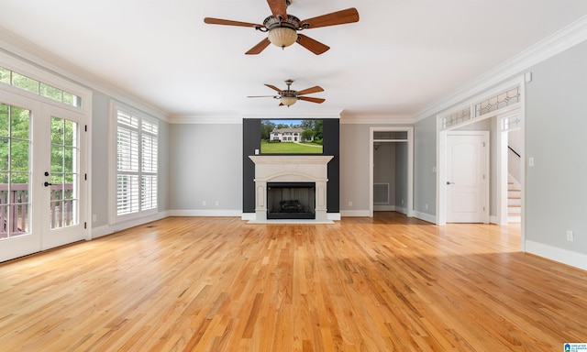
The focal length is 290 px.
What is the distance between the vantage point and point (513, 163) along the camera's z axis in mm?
7477

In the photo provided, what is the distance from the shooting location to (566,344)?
1643 millimetres

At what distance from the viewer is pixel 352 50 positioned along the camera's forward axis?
3766mm

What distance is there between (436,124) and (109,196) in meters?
6.85

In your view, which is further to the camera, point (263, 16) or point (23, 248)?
point (23, 248)

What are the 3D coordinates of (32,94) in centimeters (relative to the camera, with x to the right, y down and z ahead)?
(-338, -105, 372)

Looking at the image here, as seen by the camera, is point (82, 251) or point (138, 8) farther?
point (82, 251)

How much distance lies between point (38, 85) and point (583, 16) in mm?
6523

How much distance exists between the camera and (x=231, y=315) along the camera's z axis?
79.9 inches

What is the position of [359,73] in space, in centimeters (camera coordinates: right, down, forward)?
(106, -163, 459)

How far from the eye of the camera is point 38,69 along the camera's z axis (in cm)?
381

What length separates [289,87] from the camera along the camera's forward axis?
201 inches

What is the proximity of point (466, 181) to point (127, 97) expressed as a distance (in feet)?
25.0

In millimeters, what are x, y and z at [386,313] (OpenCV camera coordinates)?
(672, 990, 2076)

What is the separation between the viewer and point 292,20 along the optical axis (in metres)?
2.62

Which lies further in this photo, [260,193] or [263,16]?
[260,193]

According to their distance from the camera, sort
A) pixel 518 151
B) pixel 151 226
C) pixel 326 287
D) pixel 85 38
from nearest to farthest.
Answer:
1. pixel 326 287
2. pixel 85 38
3. pixel 151 226
4. pixel 518 151

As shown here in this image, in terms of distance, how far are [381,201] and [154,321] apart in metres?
7.91

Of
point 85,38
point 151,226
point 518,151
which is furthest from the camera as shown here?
point 518,151

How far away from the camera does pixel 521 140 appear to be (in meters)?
4.03

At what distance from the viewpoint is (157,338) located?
172 cm

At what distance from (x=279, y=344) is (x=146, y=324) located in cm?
93

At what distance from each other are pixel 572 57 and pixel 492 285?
9.23 feet
